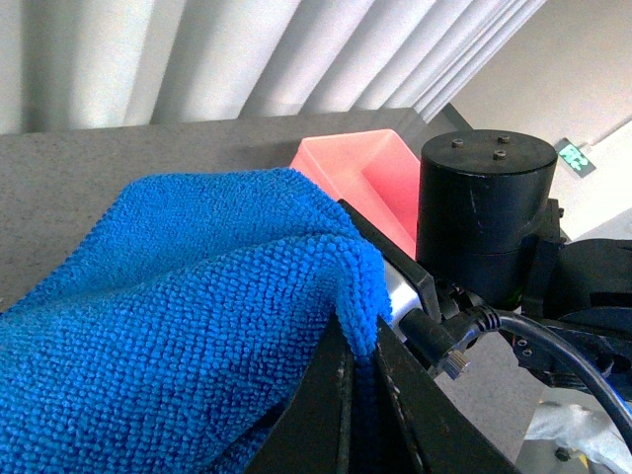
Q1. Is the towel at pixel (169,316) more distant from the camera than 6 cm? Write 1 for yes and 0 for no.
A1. 1

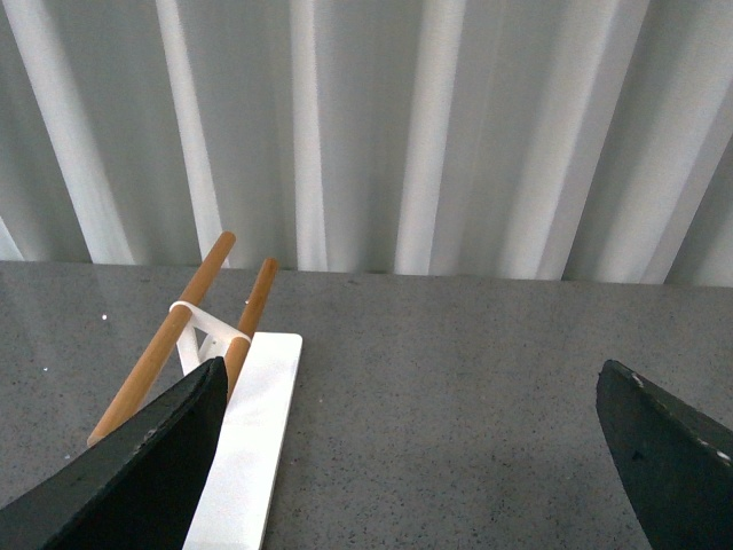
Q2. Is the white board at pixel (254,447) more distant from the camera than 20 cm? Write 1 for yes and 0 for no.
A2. 1

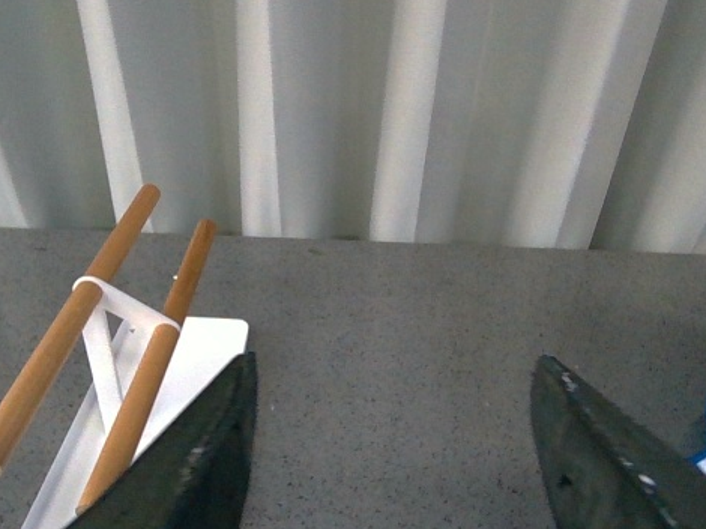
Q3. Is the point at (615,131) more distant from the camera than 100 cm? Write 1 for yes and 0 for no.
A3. 0

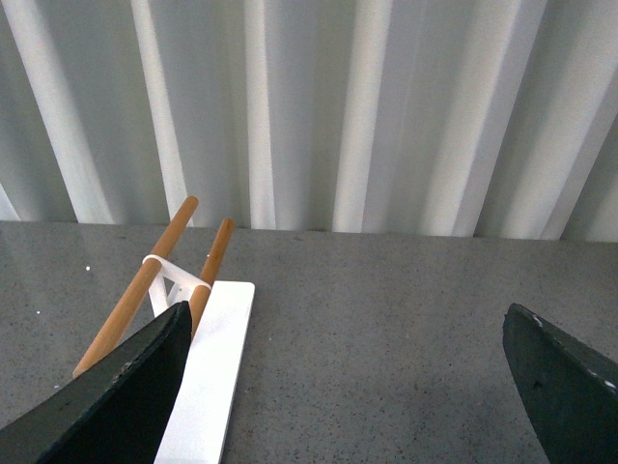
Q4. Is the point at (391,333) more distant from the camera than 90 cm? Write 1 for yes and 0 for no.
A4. 0

